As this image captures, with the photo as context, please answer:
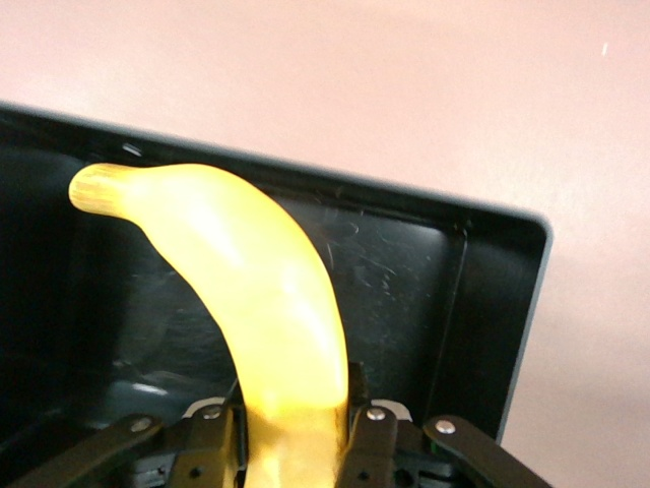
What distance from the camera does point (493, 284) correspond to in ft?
0.846

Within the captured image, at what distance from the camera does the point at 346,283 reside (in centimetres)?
31.0

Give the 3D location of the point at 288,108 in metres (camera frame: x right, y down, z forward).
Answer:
(-0.030, -0.108, 0.303)

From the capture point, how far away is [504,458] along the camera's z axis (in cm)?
9.7

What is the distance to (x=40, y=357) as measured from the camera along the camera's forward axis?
29.4 cm

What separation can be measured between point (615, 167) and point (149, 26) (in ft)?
1.240

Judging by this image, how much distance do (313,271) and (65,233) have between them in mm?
260

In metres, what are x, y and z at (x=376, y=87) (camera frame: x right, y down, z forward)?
(0.037, -0.123, 0.302)

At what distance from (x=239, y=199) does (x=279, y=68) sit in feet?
0.713

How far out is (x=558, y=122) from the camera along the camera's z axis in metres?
0.303

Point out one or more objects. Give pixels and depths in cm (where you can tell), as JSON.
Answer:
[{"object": "banana", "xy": [254, 275], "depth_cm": 11.7}, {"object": "box wall", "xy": [488, 219]}]

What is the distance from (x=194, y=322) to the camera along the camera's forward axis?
0.314m

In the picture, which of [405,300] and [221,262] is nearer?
[221,262]

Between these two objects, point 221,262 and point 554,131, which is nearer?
point 221,262

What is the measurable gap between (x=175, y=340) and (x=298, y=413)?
0.223 m

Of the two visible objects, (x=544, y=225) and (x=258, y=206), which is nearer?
(x=258, y=206)

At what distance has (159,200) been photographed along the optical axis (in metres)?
0.121

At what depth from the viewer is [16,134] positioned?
233mm
